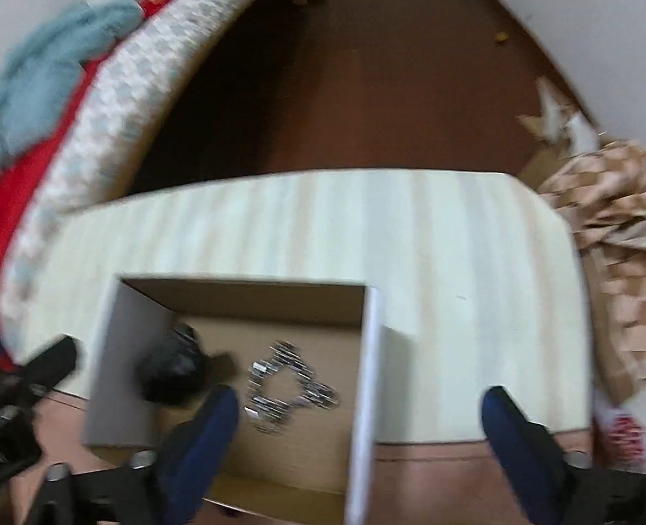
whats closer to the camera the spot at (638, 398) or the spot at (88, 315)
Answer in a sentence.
Pretty sure it's the spot at (88, 315).

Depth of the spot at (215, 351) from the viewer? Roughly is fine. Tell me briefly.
239 mm.

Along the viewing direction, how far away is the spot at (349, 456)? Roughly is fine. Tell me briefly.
Roughly 187 mm from the viewpoint.

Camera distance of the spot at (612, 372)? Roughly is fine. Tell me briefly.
Roughly 372 mm from the viewpoint.

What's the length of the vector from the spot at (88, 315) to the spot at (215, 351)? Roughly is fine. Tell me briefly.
Roughly 172 mm in a straight line.

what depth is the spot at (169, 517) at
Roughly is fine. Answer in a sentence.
The camera is 59 mm from the spot at (169, 517).

